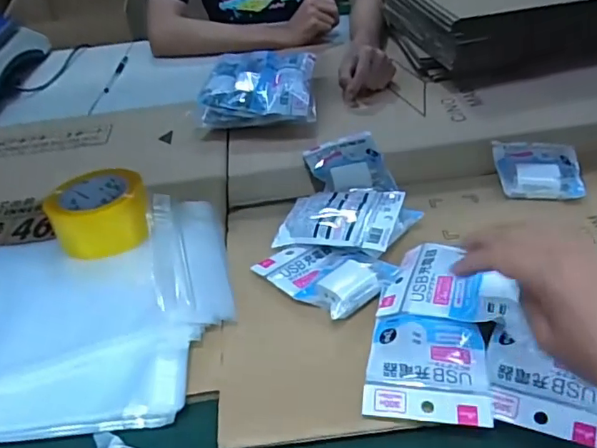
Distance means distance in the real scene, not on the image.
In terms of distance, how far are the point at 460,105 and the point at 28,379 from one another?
0.66 meters

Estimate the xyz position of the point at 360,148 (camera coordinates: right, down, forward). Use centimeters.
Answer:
(8.0, -9.7, 68.6)

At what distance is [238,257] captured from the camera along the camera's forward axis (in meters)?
0.58

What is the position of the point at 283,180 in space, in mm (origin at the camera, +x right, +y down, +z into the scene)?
(-19, -57, 711)

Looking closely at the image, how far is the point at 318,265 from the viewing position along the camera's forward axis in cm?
55.8

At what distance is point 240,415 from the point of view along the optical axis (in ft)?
1.44

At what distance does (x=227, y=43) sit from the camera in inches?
41.63

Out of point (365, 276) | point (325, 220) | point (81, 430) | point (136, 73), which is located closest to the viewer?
point (81, 430)

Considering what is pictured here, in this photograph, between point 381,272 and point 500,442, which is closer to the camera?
point 500,442

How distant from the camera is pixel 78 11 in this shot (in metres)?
1.58

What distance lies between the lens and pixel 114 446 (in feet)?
1.24

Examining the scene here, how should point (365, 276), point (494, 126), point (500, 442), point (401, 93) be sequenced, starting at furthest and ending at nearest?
point (401, 93) → point (494, 126) → point (365, 276) → point (500, 442)

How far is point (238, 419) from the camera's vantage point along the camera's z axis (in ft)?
1.43

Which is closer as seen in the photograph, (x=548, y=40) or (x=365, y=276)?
(x=365, y=276)

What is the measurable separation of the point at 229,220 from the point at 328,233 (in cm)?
14.5

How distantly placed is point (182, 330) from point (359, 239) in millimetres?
195

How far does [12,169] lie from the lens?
31.34 inches

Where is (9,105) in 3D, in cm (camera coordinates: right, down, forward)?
(-51.2, -20.9, 95.0)

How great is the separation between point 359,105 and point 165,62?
1.494 ft

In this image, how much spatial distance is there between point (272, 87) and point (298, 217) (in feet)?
0.88

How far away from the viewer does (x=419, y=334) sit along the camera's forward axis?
0.45 metres

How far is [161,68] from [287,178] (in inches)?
19.02

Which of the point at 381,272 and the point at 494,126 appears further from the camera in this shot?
the point at 494,126
